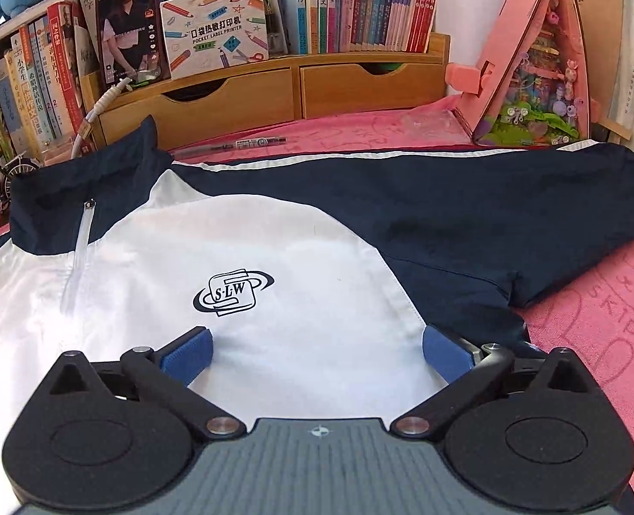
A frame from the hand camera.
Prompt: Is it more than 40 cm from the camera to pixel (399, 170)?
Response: no

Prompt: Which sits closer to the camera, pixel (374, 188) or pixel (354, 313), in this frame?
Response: pixel (354, 313)

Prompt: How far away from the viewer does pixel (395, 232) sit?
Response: 18.0 cm

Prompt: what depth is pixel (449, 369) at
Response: 10.6 cm

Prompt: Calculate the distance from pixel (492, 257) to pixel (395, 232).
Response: 5.7 cm

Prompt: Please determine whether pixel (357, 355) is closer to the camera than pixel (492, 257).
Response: yes

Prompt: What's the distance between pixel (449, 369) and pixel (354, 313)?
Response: 5.5 cm

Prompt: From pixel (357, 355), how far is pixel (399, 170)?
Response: 17.0 cm

